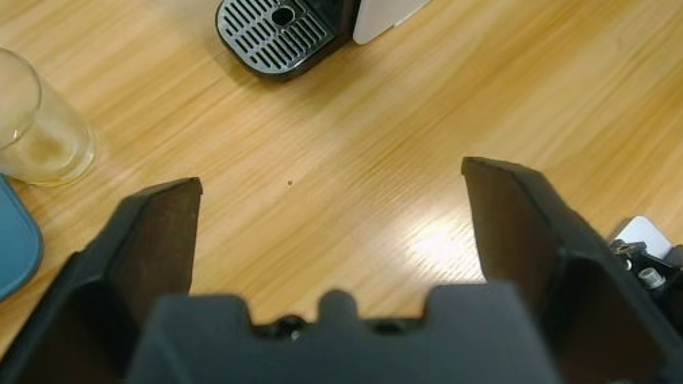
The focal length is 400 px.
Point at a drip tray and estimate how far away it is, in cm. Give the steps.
Pixel: (267, 22)
Edges: (240, 56), (302, 0)
Size in the image = sqrt((302 - 240)**2 + (56 - 0)**2) = 84 px
Real size ~ 7.2 cm
Distance from the camera = focal length * real size / size in the image = 400 * 7.2 / 84 = 34.3 cm
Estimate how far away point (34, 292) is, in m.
0.295
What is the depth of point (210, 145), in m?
0.331
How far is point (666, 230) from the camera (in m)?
0.355
